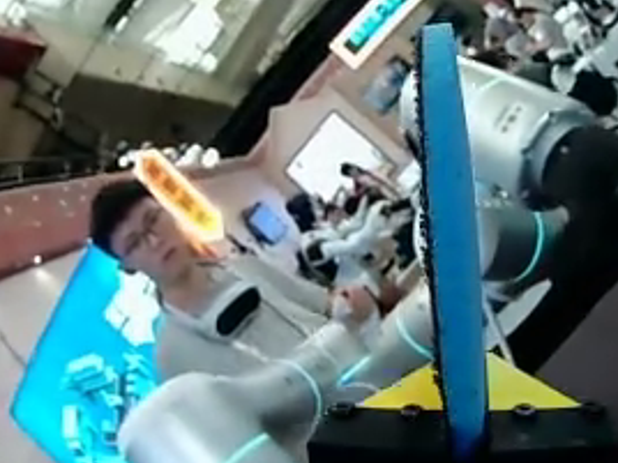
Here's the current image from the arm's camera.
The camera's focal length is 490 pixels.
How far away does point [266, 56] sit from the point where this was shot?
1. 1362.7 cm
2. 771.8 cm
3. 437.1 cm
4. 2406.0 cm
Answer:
2
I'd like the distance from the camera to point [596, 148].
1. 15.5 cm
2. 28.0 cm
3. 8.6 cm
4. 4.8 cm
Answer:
2
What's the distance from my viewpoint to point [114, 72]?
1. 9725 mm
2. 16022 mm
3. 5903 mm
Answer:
3
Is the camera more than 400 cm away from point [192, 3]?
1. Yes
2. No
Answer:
1
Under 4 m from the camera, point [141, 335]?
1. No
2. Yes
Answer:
2
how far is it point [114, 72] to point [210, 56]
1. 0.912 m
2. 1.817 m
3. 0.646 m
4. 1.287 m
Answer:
2
